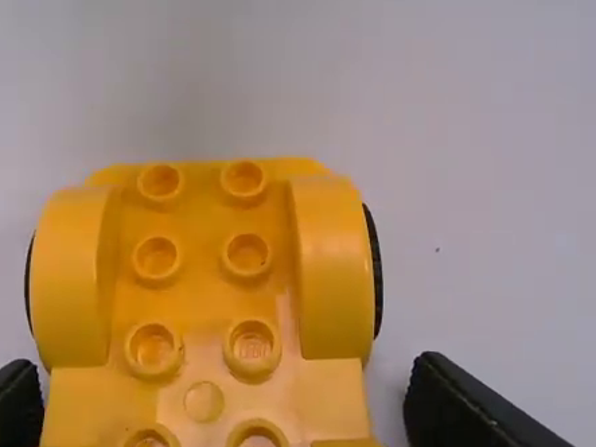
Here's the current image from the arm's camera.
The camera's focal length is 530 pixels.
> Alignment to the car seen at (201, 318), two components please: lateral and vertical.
Left: 0.1 in / up: 0.8 in
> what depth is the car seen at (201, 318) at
3.2 in
